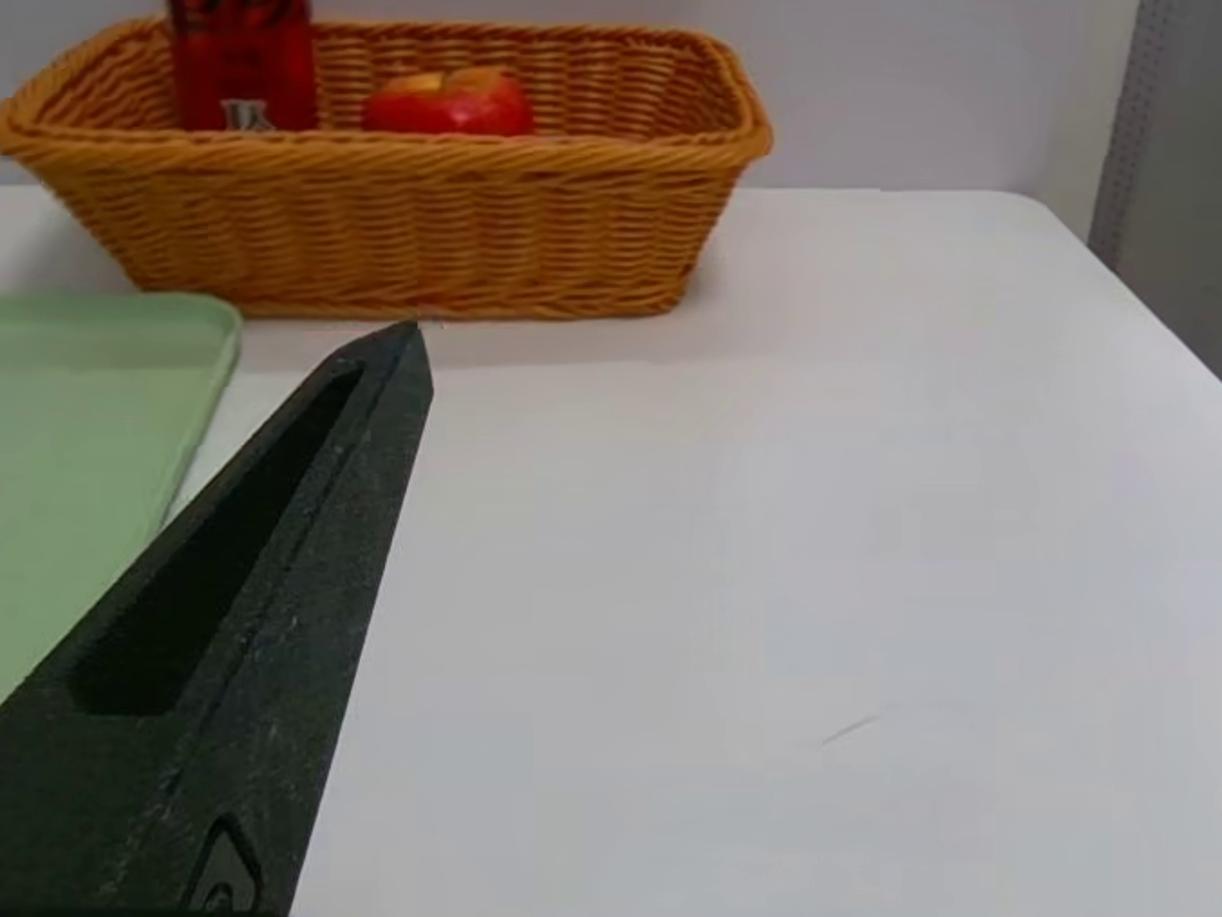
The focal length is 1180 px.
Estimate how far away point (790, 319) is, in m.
0.521
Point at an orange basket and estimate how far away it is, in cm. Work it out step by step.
Location: (319, 223)
Opposite edges: (25, 167), (738, 173)
Span in pixels = sqrt((738 - 25)^2 + (173 - 167)^2) = 713 px
True span ≈ 25.3 cm
Depth = focal length * true span / span in pixels = 1180 * 25.3 / 713 = 41.9 cm
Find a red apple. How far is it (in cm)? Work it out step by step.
Location: (463, 100)
Opposite edges: (367, 101), (528, 101)
Span in pixels = 528 - 367 = 161 px
True span ≈ 6.9 cm
Depth = focal length * true span / span in pixels = 1180 * 6.9 / 161 = 50.6 cm
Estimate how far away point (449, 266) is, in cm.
47.7
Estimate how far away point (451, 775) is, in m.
0.289
